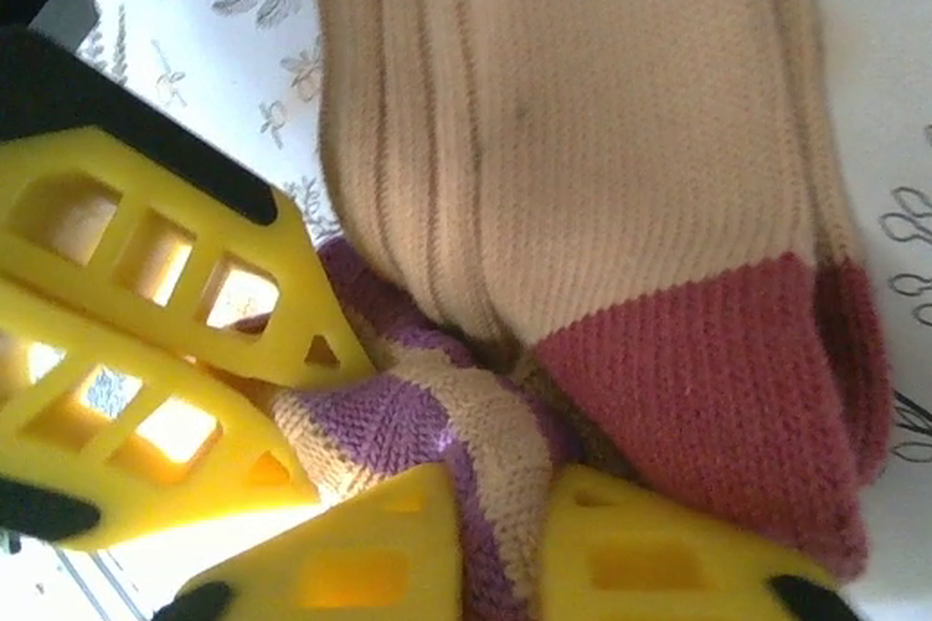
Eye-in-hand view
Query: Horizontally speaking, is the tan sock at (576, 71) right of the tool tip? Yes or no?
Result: yes
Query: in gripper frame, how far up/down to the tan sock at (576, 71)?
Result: up: 5.1 cm
